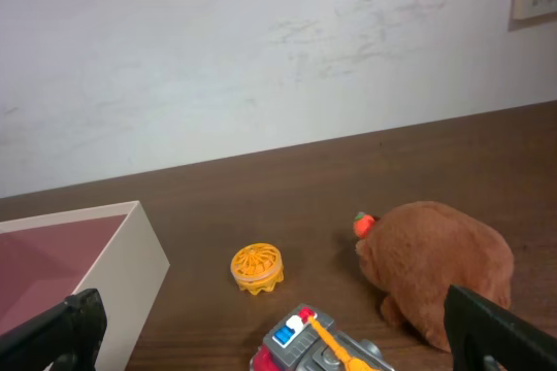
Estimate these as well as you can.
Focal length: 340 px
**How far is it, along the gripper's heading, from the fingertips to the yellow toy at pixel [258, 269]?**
Around 0.187 meters.

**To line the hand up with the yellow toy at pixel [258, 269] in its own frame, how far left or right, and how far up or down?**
0.008 meters to the left; 0.137 meters down.

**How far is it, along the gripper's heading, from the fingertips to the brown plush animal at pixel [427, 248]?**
Around 0.120 meters.

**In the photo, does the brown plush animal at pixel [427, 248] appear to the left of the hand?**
No.

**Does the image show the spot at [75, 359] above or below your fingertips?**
Below.

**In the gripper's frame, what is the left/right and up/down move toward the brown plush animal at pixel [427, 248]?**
0.112 meters to the right; 0.065 meters down.

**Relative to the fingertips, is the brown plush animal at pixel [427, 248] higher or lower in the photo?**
Higher.

